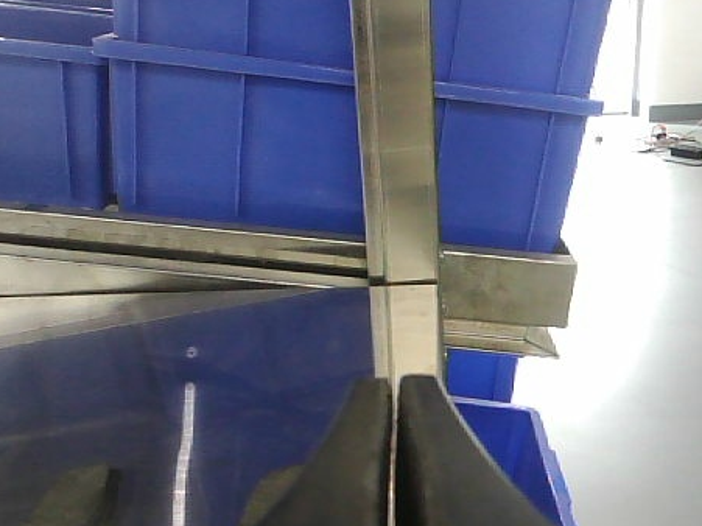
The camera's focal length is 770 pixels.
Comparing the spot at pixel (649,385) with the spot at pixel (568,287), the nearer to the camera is the spot at pixel (568,287).
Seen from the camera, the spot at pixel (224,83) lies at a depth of 70.6 cm.
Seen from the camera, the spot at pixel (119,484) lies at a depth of 41.6 cm.
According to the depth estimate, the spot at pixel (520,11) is 67.0 cm from the camera.
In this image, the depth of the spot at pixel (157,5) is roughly 69.0 cm.
